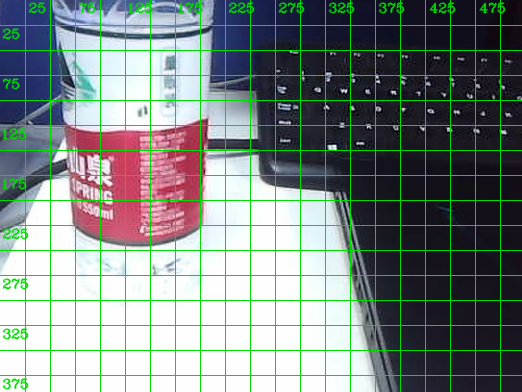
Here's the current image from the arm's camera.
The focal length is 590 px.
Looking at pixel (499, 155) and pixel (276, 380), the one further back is pixel (499, 155).
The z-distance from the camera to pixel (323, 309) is 27.9 centimetres.
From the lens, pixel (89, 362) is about 23.3 centimetres away.
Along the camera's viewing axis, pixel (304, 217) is 36.0 centimetres out.
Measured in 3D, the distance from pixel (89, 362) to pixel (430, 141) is 28.0 centimetres.
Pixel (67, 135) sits 24.5 centimetres from the camera.
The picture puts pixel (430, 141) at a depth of 41.8 centimetres.
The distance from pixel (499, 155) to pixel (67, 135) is 29.4 centimetres.
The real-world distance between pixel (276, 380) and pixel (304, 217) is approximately 14.0 centimetres.
